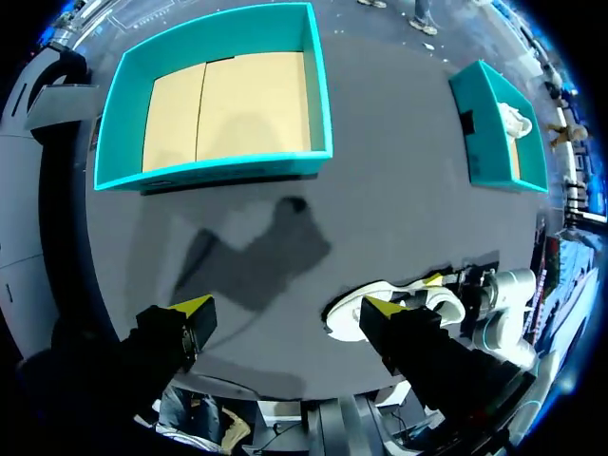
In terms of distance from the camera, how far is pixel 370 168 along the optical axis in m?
0.345

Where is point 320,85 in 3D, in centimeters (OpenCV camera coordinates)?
(2.8, -16.9, 19.5)

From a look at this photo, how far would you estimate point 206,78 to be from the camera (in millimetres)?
303

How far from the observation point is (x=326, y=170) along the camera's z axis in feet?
1.127

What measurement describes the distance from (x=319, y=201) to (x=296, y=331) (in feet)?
0.887

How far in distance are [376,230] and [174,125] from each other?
45.7 cm

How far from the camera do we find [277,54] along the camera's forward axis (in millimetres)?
301

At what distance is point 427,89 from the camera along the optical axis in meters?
0.317

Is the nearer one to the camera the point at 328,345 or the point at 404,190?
the point at 404,190

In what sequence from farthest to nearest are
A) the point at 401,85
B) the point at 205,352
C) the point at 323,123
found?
the point at 205,352 → the point at 401,85 → the point at 323,123

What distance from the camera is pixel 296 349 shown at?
395mm

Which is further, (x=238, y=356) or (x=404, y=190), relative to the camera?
(x=238, y=356)

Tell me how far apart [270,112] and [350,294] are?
371 millimetres

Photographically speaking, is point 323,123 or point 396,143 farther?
point 396,143

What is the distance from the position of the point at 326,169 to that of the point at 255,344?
39.6 cm

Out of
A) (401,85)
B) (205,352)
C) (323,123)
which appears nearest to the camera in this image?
(323,123)

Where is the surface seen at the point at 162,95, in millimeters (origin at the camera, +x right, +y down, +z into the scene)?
(-302, -296, 302)

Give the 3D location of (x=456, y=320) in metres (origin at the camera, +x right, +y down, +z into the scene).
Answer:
(0.318, 0.186, 0.274)

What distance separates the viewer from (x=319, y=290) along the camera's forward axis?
0.375 metres

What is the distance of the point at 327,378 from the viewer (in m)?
0.414

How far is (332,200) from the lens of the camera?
35.1 centimetres

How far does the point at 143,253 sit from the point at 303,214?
364mm

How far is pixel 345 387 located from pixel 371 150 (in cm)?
60.0
